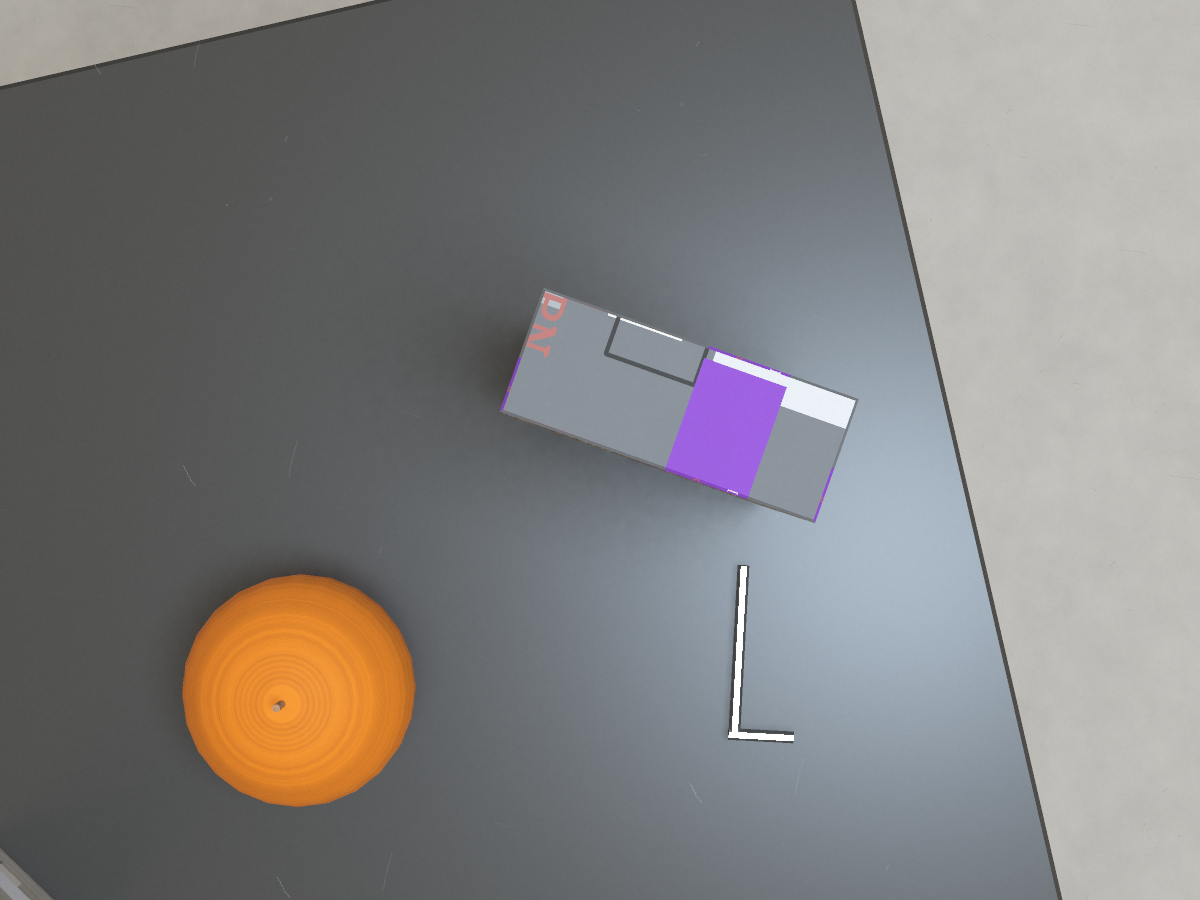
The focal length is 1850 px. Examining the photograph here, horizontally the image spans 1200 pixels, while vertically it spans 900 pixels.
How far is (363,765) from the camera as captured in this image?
61.5 centimetres

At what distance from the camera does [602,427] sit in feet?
1.660

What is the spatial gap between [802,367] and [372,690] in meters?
0.195

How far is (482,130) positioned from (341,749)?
228 millimetres

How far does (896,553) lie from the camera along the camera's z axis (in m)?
0.672

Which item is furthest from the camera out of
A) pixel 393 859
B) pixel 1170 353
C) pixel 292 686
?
pixel 1170 353

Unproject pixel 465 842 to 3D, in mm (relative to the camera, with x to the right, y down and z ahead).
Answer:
(-49, 143, 672)

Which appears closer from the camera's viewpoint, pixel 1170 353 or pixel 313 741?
pixel 313 741

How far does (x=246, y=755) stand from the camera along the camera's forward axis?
60.4 cm

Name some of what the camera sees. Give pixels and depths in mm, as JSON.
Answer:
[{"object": "box", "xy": [678, 405], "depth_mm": 506}]

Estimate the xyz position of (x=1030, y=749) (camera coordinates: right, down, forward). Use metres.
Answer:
(0.322, 0.224, 1.382)

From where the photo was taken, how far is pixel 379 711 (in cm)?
61.2

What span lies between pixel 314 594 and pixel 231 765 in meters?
0.062

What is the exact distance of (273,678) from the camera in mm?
600

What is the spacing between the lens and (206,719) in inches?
23.94

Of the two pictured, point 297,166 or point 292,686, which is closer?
point 292,686

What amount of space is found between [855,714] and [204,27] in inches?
35.77

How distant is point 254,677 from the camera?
60.1 cm
